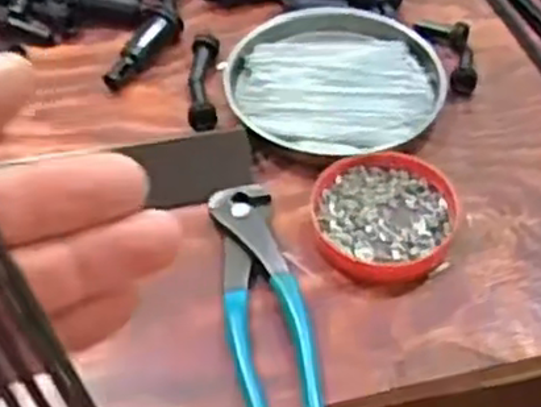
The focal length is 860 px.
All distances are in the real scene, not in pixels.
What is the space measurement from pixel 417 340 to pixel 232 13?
0.30m

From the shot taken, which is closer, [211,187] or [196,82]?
[211,187]

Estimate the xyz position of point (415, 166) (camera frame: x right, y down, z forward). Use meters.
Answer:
(0.084, -0.022, 0.496)

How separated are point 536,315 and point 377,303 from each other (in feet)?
0.28

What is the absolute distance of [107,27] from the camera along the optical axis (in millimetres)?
607

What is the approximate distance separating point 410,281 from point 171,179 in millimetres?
150

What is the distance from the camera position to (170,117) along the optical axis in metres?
0.56

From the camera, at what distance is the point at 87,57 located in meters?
0.58

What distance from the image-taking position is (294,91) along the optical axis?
0.55m

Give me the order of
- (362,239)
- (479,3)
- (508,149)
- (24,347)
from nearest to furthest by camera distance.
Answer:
(24,347), (362,239), (508,149), (479,3)

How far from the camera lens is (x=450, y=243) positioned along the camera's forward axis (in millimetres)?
468

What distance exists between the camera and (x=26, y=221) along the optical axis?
0.689ft

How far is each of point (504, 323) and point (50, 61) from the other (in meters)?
0.34

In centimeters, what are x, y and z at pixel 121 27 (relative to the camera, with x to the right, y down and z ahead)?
(-10.0, -12.0, 60.6)

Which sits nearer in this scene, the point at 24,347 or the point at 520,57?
the point at 24,347

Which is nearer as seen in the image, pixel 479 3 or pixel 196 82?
pixel 196 82

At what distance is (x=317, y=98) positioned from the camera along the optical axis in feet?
1.79

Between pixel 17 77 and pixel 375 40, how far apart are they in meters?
0.40

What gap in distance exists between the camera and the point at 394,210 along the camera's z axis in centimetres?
48.8

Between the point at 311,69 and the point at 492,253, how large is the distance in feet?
0.59

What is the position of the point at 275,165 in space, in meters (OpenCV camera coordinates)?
(0.004, -0.023, 0.519)

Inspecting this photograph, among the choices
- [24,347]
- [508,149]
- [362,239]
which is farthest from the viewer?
[508,149]

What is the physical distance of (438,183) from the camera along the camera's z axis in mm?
489
